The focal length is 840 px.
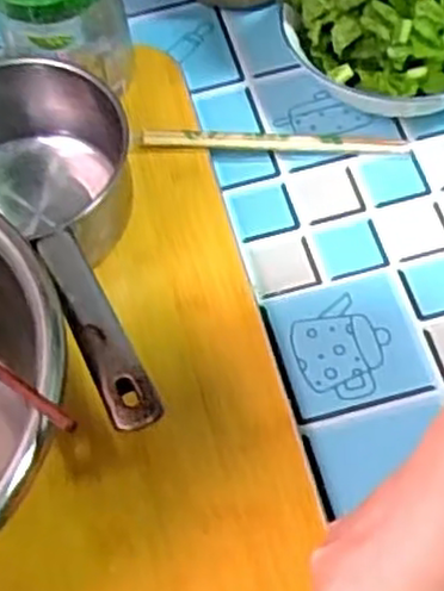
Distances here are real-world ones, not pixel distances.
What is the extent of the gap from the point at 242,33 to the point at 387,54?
16.6cm

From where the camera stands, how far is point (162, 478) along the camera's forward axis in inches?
19.95

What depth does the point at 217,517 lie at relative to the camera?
0.493m

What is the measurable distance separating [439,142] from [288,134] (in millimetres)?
116

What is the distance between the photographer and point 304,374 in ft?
1.822

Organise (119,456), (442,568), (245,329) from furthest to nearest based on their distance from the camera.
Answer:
(245,329) → (119,456) → (442,568)

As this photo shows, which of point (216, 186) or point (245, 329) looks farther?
point (216, 186)

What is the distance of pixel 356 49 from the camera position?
619mm

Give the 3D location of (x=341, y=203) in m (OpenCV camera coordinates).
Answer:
(0.089, -0.068, 0.630)

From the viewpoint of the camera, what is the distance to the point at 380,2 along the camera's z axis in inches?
23.45

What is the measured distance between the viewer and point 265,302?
0.586m

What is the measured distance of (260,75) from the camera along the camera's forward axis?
70.3 centimetres

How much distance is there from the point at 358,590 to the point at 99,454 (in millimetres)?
230

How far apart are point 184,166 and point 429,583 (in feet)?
1.304

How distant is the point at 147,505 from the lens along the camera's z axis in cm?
50.0

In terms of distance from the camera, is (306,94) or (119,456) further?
(306,94)

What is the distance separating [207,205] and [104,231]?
8.0 centimetres

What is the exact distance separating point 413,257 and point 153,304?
0.614ft

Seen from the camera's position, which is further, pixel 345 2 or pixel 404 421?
pixel 345 2

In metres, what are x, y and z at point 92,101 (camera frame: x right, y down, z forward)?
(-0.093, -0.138, 0.625)

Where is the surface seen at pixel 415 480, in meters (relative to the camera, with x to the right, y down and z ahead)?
(0.080, 0.077, 0.340)

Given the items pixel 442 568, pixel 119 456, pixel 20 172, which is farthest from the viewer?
pixel 20 172

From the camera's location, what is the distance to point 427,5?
0.595 meters
